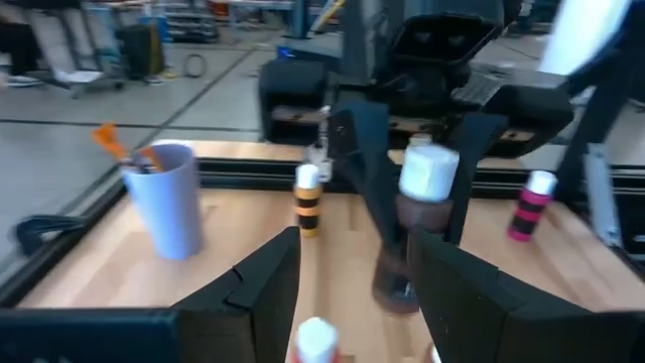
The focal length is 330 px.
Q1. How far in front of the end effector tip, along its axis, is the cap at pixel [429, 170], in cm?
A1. I'd say 5.3 cm.

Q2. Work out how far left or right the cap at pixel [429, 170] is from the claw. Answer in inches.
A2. 1.6 in right, roughly.

